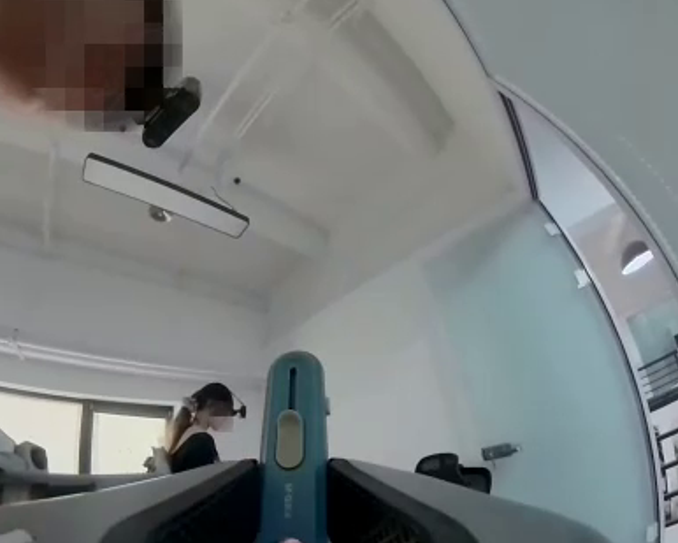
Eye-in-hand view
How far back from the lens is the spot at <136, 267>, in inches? Roughly 99.8 inches.
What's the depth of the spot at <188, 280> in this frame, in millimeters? Roughly 2948 millimeters.
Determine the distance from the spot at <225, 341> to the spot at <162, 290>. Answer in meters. Roughly 0.957 meters.
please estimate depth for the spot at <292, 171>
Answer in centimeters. Roughly 249.6 centimeters.
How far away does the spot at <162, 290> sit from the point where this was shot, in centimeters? Roughly 262.8 centimeters.
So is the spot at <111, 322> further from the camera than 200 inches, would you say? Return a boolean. False
